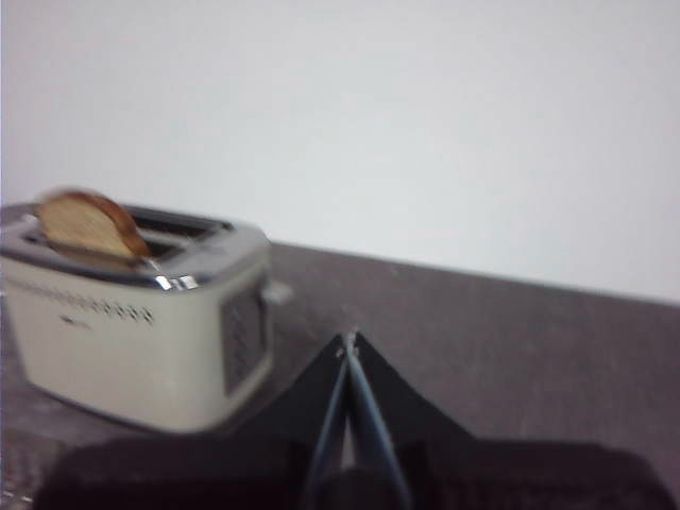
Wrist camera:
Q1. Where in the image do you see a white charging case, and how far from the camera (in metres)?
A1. I don't see any white charging case in this image.

